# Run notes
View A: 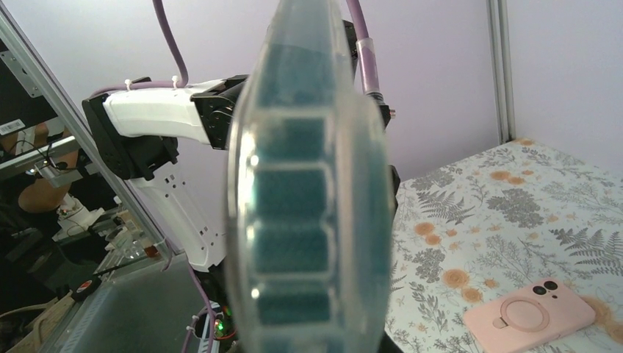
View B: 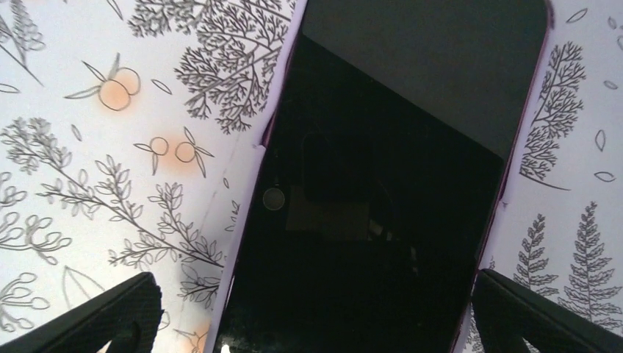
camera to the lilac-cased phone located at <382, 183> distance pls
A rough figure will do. 4 inches
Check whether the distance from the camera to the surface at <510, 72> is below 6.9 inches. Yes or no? yes
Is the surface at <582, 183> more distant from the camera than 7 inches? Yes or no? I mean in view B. no
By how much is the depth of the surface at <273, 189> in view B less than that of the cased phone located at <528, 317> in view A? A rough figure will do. 13 inches
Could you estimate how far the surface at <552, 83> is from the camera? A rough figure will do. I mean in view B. 4 inches
